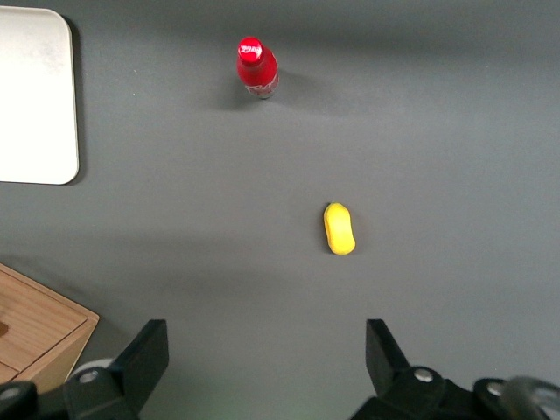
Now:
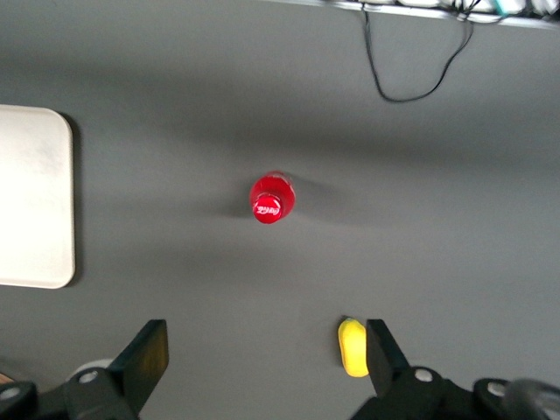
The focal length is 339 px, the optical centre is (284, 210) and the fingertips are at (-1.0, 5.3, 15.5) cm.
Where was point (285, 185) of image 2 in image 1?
[267, 49]
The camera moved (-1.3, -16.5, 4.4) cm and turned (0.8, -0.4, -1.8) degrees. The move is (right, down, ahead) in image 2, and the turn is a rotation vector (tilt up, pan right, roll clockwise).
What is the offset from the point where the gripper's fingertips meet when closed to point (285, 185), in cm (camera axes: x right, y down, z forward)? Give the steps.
In image 1: (267, 49)
Lens distortion: small
Without the rotation = (267, 49) rotated by (-0.8, 0.4, 1.8) degrees = (274, 54)
Shift in y = 54 − 185 = -131 px
Pixels from centre = 54 − 210 = -156 px
Depth = (focal length × move down − pixels from centre × move ahead) ÷ shift = (339 × (-16.5) − (-156) × 4.4) ÷ (-131) = (-5593.5 − (-686.4)) ÷ (-131) = -4907.1 ÷ (-131) = 37.5 cm
Right of the camera = (x − centre x) × depth ÷ focal length = (285 − 284) × 37.5 ÷ 339 = 0.1 cm
Down from the camera = (y − centre y) × depth ÷ focal length = (185 − 210) × 37.5 ÷ 339 = -2.8 cm
Offset = (right, down, depth) − fingertips = (0.1, -2.8, 37.5) − (-1.0, 5.3, 15.5) = (1.1, -8.1, 22.0) cm
If I closed now, would that point be between the fingertips? no
